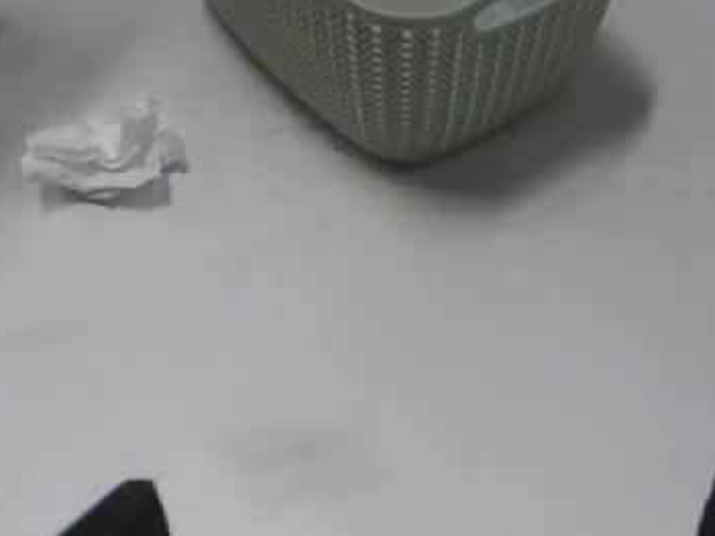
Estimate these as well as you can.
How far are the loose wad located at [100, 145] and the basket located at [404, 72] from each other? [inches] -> 5.5 in
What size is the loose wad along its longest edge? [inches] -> 2.5 in
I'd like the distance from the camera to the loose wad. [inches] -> 16.9 in
